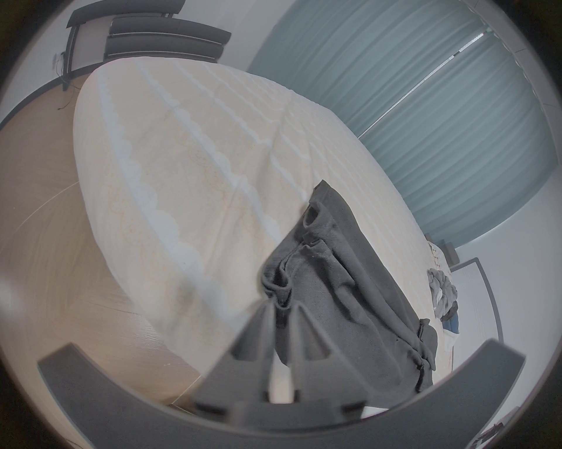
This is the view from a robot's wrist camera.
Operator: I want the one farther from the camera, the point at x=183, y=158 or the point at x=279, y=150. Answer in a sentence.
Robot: In terms of distance to the camera, between the point at x=183, y=158 and the point at x=279, y=150 the larger belongs to the point at x=279, y=150.
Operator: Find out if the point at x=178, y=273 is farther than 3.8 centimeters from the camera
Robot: Yes.
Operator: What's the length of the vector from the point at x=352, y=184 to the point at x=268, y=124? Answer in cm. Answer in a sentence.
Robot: From the point at x=352, y=184 to the point at x=268, y=124 it is 22.4 centimeters.
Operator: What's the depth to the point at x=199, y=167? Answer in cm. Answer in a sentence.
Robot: The camera is separated from the point at x=199, y=167 by 11.9 centimeters.
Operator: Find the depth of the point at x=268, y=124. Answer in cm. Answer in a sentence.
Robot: The camera's distance to the point at x=268, y=124 comes out to 22.5 centimeters.
